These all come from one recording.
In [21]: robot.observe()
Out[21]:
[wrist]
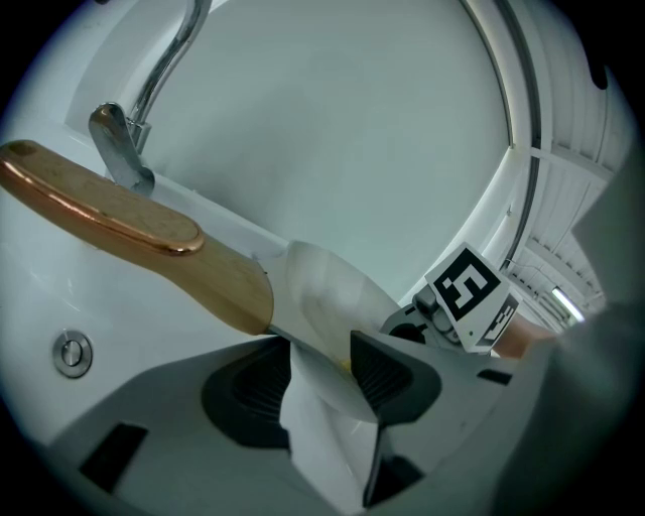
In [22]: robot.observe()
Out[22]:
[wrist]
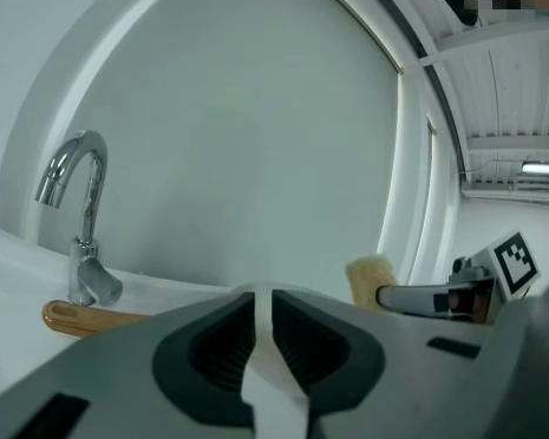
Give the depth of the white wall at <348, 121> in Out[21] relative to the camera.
12.3 inches.

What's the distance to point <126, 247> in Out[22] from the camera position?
14.5 inches.

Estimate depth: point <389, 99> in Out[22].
38.5 inches.

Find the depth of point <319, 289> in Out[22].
30.8 inches.

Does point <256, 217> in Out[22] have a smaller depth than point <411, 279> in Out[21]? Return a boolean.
True

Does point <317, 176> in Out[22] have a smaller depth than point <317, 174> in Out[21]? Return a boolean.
False

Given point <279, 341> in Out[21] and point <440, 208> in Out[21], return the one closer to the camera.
Point <279, 341> in Out[21].

